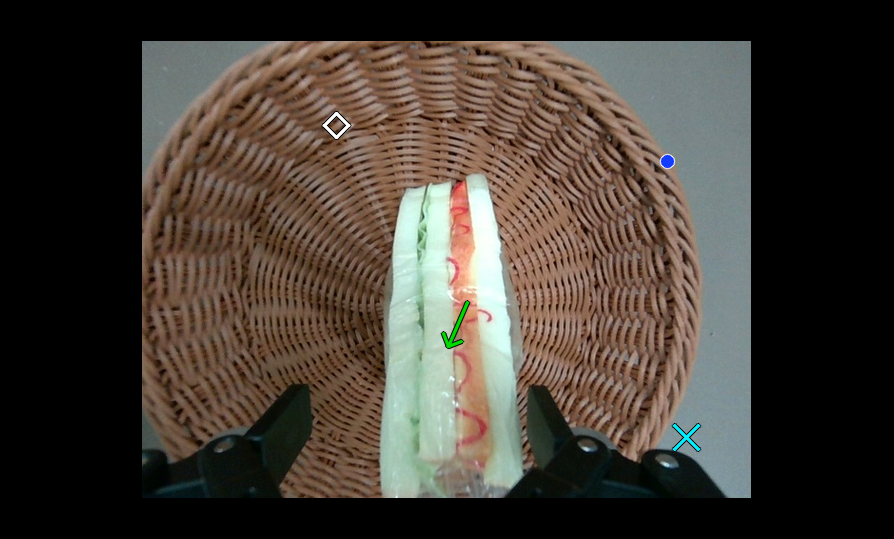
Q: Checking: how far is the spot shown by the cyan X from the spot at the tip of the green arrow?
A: Approximately 23.4 cm.
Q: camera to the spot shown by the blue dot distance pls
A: Approximately 18.1 cm.
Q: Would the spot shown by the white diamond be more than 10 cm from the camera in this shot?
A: Yes.
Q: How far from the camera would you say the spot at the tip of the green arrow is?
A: Approximately 13.8 cm.
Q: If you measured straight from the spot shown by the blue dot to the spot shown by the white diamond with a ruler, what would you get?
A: Approximately 17.4 cm.
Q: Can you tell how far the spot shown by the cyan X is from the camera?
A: Approximately 26.7 cm.
